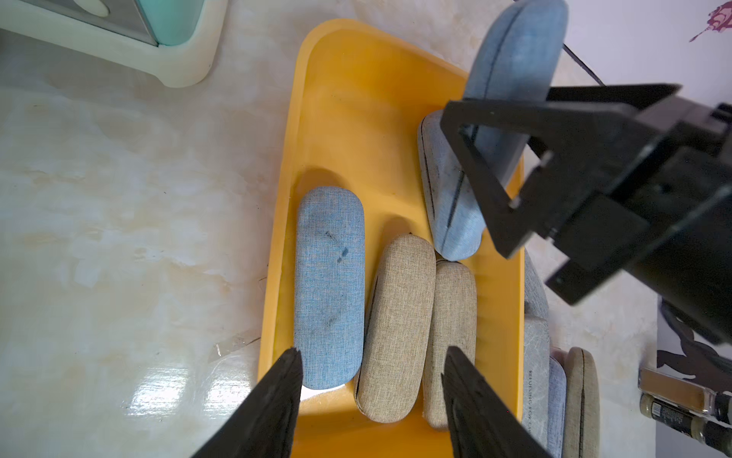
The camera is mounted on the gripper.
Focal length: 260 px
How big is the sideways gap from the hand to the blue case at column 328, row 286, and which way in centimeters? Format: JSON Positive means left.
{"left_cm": 3.1}
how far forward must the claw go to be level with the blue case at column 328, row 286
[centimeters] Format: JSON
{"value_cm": 10.1}
